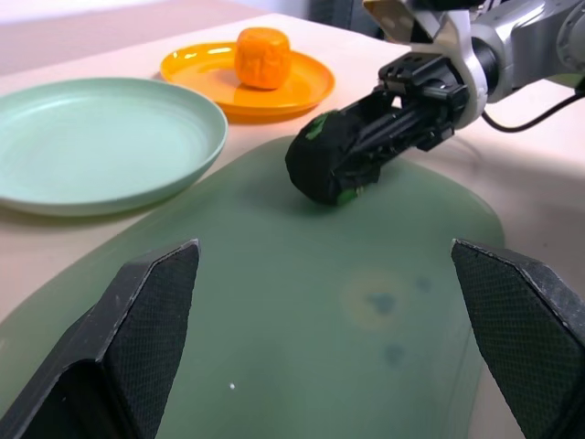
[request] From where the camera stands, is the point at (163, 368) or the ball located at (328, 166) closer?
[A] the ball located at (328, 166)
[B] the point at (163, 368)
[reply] B
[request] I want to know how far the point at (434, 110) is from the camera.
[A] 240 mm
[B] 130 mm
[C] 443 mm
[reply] A
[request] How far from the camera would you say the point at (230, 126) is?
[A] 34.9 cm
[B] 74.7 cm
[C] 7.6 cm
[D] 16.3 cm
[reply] A
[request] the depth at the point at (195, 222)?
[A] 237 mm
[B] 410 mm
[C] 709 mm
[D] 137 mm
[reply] A
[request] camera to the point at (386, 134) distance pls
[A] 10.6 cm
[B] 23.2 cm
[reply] B
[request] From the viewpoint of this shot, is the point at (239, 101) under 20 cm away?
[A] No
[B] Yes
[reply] A
